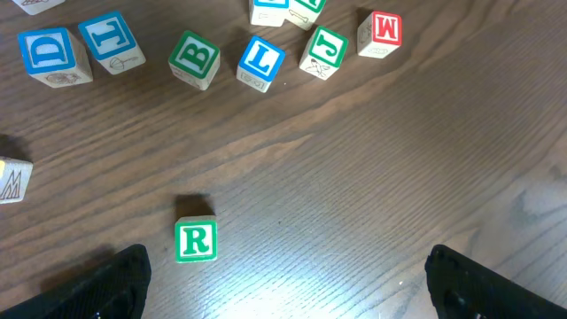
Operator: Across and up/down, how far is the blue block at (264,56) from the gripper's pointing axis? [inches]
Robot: 0.7 inches left, 1.8 inches up
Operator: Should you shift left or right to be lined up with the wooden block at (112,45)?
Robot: Left
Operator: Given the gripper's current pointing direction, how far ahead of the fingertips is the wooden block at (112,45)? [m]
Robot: 0.153 metres
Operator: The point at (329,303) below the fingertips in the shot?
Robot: Yes
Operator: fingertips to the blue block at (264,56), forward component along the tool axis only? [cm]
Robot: 17.8 centimetres
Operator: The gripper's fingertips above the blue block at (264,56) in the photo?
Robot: No
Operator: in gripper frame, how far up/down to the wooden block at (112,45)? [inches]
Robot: 2.2 inches up
